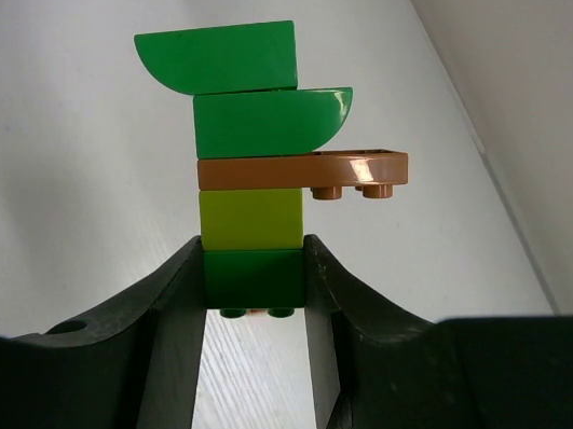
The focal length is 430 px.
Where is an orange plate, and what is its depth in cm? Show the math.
Location: (302, 170)
Edge pixels: (198, 172), (408, 172)
Size in pixels = 408 - 198 = 210 px
Physical size: about 6.3 cm
Distance from the camera = focal length * physical size / size in pixels = 430 * 6.3 / 210 = 12.9 cm
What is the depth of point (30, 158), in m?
0.271
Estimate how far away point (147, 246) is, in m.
0.292
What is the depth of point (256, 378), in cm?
30.4
